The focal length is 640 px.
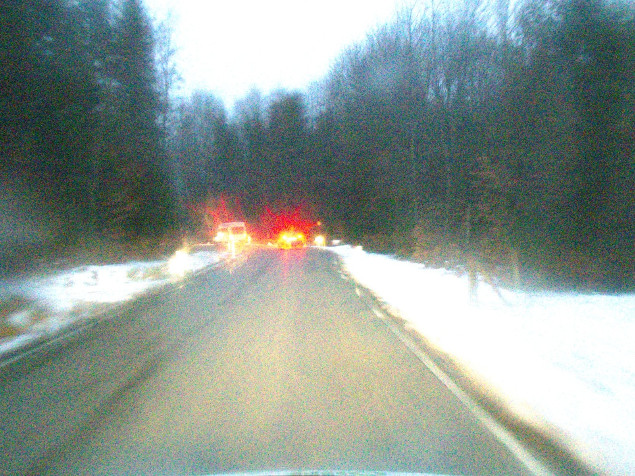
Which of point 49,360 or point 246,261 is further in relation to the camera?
point 246,261

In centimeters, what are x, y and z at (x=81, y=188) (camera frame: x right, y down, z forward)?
(-1136, -226, 3051)

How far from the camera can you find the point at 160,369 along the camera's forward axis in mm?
6981

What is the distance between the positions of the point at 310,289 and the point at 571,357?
352 inches

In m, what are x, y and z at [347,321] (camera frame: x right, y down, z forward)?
(0.50, 1.36, 10.96)

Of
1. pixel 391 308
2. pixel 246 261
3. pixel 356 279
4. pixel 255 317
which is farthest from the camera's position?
pixel 246 261

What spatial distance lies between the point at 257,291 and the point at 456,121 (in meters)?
20.2

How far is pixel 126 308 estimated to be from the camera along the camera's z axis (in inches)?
568

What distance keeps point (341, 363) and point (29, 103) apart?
92.5 feet

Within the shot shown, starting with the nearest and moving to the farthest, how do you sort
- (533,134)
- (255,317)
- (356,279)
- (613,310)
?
(255,317) → (613,310) → (356,279) → (533,134)

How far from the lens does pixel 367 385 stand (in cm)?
638

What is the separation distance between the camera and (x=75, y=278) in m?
21.3

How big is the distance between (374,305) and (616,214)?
19402 mm

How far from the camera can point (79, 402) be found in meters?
5.94

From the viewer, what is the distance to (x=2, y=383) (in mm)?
6771

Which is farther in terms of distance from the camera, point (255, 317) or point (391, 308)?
point (391, 308)

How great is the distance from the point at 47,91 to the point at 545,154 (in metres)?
22.9

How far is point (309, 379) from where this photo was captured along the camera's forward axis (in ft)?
21.9

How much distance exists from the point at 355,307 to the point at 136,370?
22.9 feet

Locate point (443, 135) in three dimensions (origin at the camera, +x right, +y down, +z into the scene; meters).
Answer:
(5.44, -4.23, 27.89)

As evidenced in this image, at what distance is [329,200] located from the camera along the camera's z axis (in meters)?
67.8

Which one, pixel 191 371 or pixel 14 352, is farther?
pixel 14 352

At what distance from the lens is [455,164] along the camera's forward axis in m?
33.4
